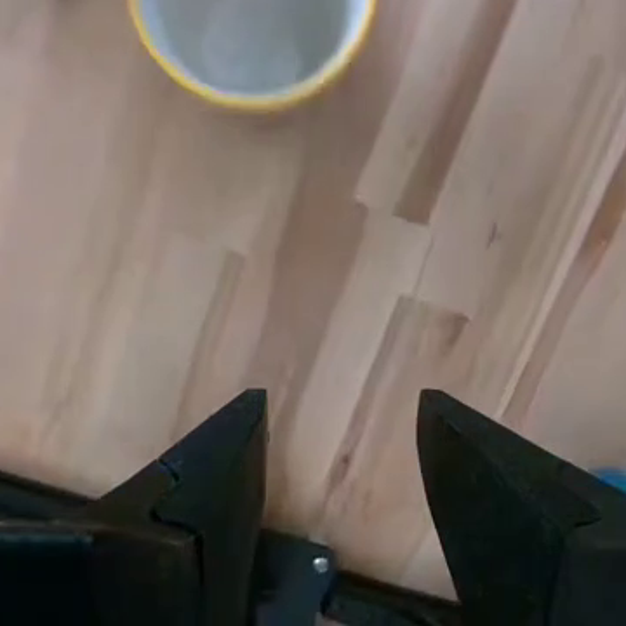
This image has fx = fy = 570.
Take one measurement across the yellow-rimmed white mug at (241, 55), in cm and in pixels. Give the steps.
Real size ≈ 7.0 cm
Opposite edges: (152, 55), (353, 55)
Size in pixels = 353 - 152 = 201 px
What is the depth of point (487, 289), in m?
0.325
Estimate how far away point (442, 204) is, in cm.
31.3
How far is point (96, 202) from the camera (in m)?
0.305
